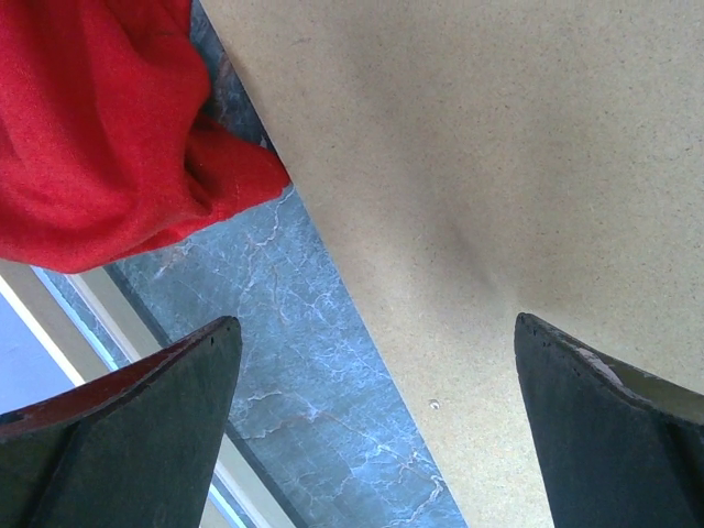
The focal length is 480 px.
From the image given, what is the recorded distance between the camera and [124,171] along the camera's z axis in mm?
154

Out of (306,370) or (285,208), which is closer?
(285,208)

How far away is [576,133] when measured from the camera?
129 mm

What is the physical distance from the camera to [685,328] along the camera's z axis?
0.14 meters

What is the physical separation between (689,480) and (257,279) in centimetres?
17.4

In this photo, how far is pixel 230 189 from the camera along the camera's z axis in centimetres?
16.3

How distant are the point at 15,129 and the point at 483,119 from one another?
143 mm

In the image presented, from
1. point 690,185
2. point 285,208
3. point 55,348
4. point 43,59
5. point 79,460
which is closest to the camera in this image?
point 79,460

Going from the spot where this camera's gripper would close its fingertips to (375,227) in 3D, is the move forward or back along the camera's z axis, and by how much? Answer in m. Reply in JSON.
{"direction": "forward", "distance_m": 0.023}

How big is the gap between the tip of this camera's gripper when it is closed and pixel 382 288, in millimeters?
35

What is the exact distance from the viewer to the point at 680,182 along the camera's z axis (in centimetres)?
12.3

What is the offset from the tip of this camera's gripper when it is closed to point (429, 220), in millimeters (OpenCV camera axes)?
(19, -34, 12)

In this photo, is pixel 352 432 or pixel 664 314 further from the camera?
pixel 352 432

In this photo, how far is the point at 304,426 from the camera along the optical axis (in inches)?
9.53

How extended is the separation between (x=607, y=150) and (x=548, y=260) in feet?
0.12

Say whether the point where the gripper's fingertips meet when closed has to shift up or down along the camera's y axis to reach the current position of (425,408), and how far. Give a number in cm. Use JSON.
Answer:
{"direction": "down", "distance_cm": 4.2}

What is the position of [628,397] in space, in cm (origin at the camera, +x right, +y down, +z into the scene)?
(4.8, 2.3, 7.9)

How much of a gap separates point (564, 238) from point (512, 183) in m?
0.02

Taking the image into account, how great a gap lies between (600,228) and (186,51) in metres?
0.15

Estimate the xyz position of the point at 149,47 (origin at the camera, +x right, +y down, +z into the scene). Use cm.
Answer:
(-6.6, -7.1, 15.9)

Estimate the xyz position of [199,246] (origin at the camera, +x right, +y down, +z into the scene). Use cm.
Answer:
(-6.8, -0.8, 21.8)

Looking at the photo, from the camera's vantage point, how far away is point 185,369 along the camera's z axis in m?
0.11

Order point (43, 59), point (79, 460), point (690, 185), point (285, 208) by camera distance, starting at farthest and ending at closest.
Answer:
point (285, 208), point (43, 59), point (690, 185), point (79, 460)

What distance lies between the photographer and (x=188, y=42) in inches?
6.58

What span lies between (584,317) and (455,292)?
0.143ft

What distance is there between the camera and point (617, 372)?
0.09 m
